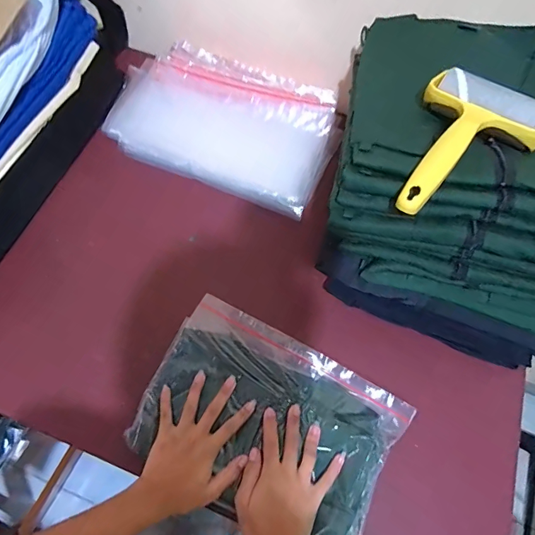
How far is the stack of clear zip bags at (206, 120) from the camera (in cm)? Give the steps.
Opposite edges: (127, 81), (331, 158)
Physical size ≈ 36.1 cm
Size in the image = √((331 - 127)² + (158 - 81)²) = 218 px
Focal length ≈ 390 px
Distance from the camera = focal length × physical size / size in the image = 390 × 36.1 / 218 = 64.6 cm
